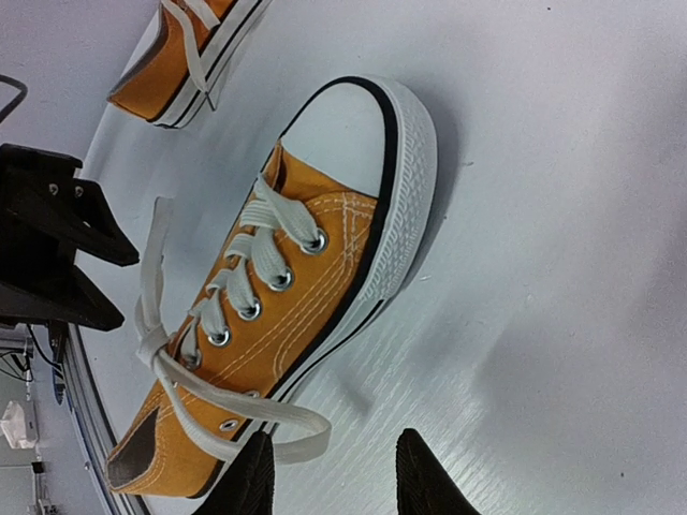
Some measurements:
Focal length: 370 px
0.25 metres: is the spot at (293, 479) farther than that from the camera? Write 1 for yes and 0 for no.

0

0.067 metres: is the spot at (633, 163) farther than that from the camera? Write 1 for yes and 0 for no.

1

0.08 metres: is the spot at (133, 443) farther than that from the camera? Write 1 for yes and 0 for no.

1

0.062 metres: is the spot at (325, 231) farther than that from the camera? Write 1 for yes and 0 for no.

1

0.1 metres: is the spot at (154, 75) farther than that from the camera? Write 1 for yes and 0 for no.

1

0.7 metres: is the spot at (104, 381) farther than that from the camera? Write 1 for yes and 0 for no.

0

